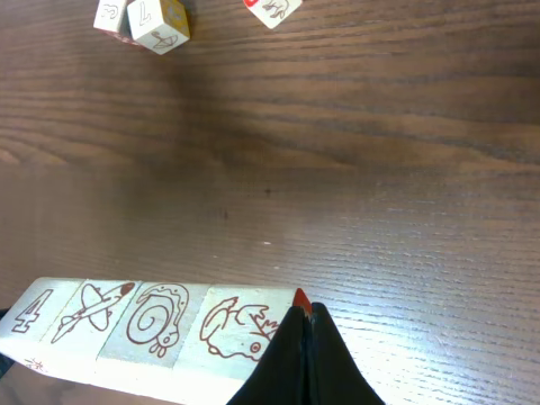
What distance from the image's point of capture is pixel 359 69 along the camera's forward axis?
22.0cm

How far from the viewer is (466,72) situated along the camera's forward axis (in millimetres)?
191

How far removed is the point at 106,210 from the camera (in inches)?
12.73

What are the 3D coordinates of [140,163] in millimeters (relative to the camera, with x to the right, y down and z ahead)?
(-105, -32, 306)

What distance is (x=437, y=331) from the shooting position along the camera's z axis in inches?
7.75

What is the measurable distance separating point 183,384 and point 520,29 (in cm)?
22.3

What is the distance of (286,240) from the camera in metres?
0.242

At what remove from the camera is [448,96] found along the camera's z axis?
0.196m

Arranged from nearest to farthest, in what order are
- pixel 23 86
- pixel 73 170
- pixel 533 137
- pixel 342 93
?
pixel 533 137 → pixel 342 93 → pixel 73 170 → pixel 23 86

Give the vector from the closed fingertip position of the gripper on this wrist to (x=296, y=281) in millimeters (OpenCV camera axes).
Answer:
(11, 17, 143)

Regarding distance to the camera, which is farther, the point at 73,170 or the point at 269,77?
the point at 73,170

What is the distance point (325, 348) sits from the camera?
0.070 metres

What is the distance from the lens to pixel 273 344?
72mm

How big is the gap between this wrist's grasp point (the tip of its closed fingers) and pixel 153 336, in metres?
0.049

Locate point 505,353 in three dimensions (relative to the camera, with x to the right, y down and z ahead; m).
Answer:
(0.123, 0.079, 0.180)

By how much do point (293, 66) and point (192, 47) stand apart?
0.290 feet

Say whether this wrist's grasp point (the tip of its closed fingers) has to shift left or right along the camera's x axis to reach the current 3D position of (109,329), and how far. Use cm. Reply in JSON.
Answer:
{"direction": "left", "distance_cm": 6.0}

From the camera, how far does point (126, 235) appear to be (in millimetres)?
311

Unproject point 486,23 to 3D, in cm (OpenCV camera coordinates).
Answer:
(11.7, -9.7, 18.7)

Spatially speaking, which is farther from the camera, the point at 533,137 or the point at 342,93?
the point at 342,93

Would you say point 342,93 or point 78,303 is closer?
point 78,303

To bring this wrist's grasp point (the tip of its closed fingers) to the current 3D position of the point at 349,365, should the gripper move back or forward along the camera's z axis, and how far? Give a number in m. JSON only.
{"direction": "back", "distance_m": 0.031}

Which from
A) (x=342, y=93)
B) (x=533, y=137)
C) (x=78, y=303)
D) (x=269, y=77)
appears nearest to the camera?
(x=78, y=303)

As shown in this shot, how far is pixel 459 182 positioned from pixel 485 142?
0.025 meters

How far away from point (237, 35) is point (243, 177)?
0.102m

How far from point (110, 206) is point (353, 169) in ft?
0.699

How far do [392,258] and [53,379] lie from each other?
0.335 m
